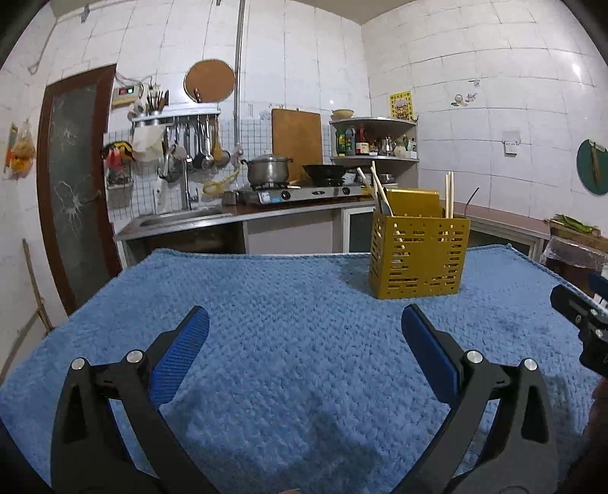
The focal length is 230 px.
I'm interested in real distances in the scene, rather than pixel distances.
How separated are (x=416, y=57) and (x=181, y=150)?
79.95 inches

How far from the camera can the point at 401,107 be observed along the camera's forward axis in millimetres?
1728

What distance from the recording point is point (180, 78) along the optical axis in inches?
44.97

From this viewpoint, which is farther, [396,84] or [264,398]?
[396,84]

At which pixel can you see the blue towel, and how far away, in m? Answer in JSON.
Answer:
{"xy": [289, 304], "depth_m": 0.338}

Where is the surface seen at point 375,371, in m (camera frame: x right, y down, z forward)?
(0.073, 0.131, 0.205)

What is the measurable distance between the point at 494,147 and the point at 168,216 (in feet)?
7.02

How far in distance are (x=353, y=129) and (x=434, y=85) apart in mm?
829

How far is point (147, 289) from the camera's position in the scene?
14.05 inches

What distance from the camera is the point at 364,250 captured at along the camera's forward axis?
1552 mm

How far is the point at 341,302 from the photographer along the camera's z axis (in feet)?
1.12

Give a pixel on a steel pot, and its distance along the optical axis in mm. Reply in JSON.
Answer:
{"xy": [268, 173], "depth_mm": 1267}

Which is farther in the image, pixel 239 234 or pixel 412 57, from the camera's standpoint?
pixel 412 57

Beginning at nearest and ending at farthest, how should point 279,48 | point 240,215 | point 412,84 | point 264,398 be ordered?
point 264,398 < point 240,215 < point 279,48 < point 412,84

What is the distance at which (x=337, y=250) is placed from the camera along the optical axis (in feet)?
4.79

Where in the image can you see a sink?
[179, 219]

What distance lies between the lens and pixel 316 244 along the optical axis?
139.7 cm

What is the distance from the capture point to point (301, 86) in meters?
1.62

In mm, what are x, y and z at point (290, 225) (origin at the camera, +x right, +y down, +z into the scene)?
(-71, -91, 1263)

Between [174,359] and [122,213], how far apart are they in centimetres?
160.7
